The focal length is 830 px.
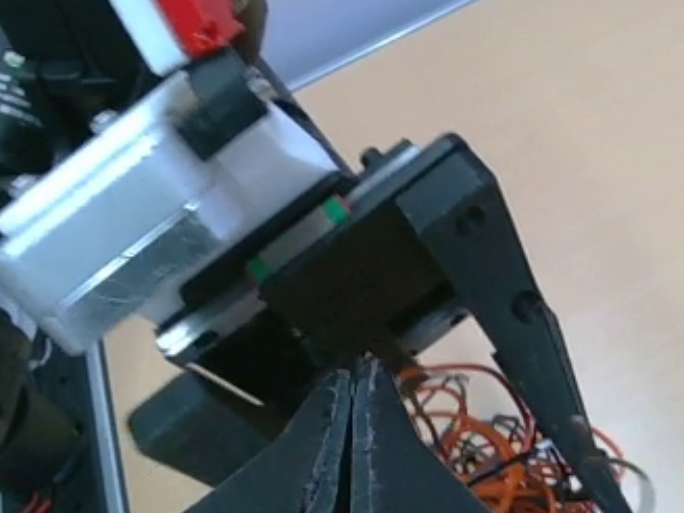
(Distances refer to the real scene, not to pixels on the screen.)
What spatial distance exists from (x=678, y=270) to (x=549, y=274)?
0.250 feet

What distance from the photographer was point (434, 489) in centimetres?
8.8

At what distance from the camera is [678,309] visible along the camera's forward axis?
18.25 inches

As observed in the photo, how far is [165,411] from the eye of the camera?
19.5cm

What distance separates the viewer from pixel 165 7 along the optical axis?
0.154 meters

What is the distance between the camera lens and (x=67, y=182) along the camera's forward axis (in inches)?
5.78

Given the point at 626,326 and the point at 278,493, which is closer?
the point at 278,493

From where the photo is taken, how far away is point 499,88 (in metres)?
0.609

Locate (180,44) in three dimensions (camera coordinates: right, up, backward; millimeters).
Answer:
(-29, 38, -152)

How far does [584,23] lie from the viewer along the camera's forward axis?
2.021ft

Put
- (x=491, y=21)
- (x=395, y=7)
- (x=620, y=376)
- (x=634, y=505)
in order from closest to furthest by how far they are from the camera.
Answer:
(x=634, y=505) → (x=620, y=376) → (x=491, y=21) → (x=395, y=7)

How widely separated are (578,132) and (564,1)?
139 mm

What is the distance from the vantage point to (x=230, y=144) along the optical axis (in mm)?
154

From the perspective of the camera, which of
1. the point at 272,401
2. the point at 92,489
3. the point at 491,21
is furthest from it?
the point at 491,21

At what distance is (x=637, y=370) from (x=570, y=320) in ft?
0.165

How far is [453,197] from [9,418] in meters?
0.369

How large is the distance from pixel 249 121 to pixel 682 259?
397mm

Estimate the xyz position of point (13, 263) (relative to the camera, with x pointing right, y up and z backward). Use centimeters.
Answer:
(-5.9, -0.1, -15.2)

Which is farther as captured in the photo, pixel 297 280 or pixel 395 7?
pixel 395 7

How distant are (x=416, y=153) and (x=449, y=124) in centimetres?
41.3

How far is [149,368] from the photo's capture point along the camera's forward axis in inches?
22.58

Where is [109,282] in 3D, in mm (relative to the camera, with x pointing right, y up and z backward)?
(-42, -5, -153)

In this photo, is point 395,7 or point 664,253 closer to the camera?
point 664,253
